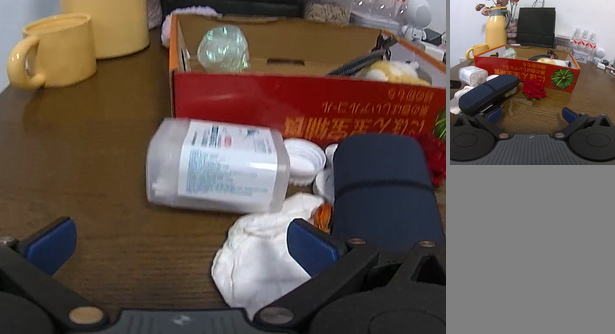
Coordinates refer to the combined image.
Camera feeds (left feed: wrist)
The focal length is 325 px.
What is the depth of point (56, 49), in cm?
35.6
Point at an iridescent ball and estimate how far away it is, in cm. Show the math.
Position in the image: (220, 47)
Opposite edges: (197, 48), (248, 48)
Size in the image = 248 - 197 = 51 px
True size ≈ 5.9 cm
Distance from the camera = focal length × true size / size in the image = 325 × 5.9 / 51 = 37.6 cm
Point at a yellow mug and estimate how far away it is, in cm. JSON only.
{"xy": [56, 57], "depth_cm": 36.1}
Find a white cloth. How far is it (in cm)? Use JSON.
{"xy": [264, 257], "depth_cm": 16.0}
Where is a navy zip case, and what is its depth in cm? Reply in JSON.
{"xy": [382, 186], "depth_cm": 16.3}
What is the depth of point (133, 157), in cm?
26.1
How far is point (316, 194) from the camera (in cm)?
21.2
